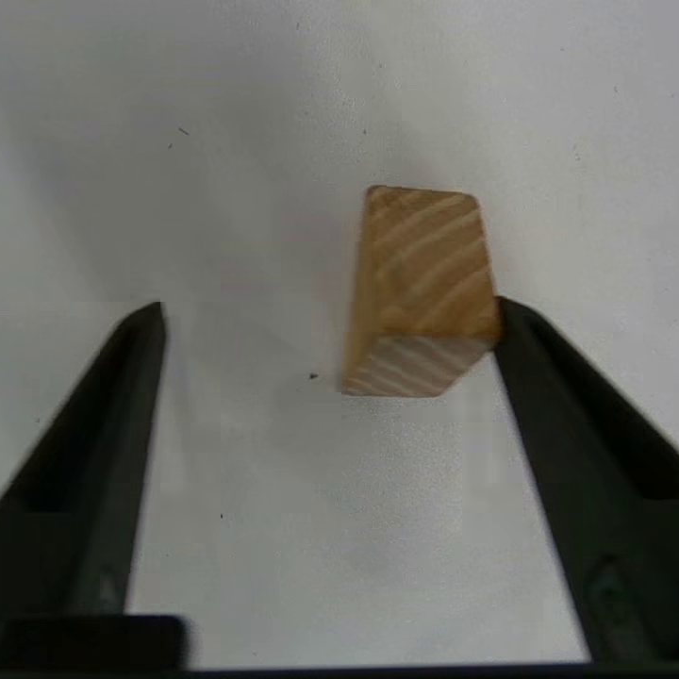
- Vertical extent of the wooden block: 3 centimeters
